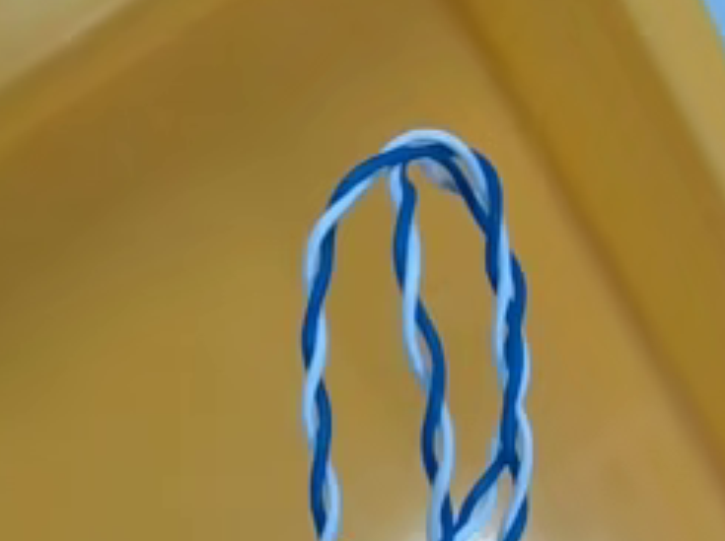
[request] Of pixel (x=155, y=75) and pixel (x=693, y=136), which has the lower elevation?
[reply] pixel (x=155, y=75)
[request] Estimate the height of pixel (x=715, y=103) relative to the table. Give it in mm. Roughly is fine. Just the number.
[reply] 71
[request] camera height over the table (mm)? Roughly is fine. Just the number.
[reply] 290
